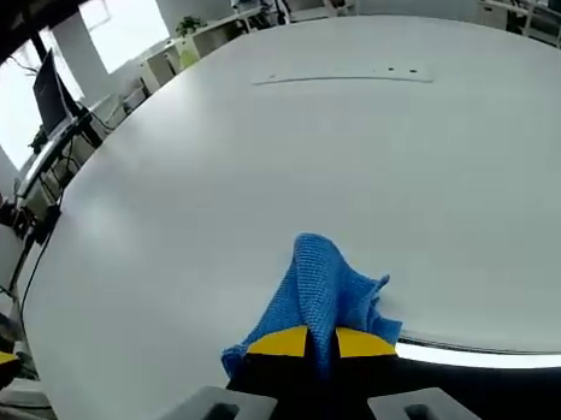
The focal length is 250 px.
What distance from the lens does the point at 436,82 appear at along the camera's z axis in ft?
0.88

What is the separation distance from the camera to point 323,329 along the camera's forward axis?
98 millimetres

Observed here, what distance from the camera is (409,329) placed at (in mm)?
115

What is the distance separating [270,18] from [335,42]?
3937 mm

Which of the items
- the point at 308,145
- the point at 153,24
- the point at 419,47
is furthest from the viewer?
the point at 153,24

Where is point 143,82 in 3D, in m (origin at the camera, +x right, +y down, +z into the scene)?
(-2.697, -2.444, 3.932)

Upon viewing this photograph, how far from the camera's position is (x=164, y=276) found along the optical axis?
0.20m

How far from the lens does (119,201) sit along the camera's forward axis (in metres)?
0.30

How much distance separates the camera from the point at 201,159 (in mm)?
292

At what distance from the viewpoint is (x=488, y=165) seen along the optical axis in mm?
163

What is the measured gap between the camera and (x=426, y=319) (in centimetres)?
11.5

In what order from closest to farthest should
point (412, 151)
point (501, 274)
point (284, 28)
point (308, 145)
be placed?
point (501, 274) → point (412, 151) → point (308, 145) → point (284, 28)

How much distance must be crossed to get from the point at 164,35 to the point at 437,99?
212.10 inches

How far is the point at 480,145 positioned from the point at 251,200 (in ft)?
0.73

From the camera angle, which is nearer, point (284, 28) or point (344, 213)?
point (344, 213)

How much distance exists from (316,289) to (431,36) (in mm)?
637

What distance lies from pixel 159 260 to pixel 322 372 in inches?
7.03

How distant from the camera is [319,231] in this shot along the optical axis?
0.581 ft

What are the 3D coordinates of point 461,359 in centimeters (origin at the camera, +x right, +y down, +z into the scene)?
(9.3, 7.9, 9.0)

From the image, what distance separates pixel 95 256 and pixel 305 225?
261 millimetres

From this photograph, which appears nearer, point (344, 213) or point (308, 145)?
point (344, 213)

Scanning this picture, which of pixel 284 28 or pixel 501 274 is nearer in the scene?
pixel 501 274

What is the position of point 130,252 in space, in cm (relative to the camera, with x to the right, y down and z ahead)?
(-15.8, 4.2, 22.9)
